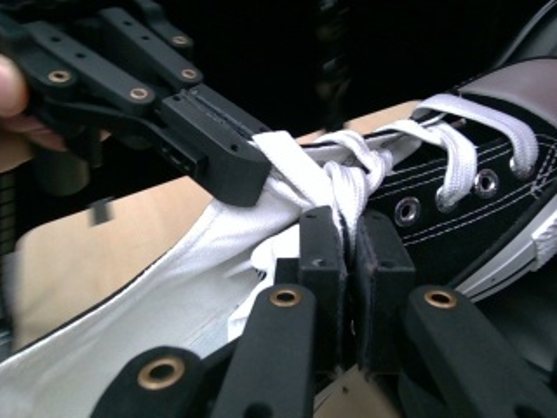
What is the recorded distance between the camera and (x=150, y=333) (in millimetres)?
124

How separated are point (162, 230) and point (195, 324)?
0.321 meters

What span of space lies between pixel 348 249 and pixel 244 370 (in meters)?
0.048

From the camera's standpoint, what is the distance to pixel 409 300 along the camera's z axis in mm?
69

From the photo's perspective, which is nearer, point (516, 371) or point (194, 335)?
point (516, 371)

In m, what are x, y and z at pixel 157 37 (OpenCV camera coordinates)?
(-0.050, -0.071, 0.159)

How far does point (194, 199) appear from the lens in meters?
0.472

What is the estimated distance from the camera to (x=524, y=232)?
0.392 ft

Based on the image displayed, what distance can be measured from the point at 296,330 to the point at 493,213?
91 mm

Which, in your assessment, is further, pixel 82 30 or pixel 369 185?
pixel 82 30

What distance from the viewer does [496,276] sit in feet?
0.418

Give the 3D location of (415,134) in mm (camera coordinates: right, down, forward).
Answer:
(48, -26, 129)

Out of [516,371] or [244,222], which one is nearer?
[516,371]

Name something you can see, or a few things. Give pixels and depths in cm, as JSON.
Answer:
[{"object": "sneaker", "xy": [493, 190], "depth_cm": 11.8}]

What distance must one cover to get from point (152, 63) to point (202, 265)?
0.270ft

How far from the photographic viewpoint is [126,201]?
0.485 m

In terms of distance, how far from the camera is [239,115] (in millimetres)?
138

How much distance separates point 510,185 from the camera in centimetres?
11.9
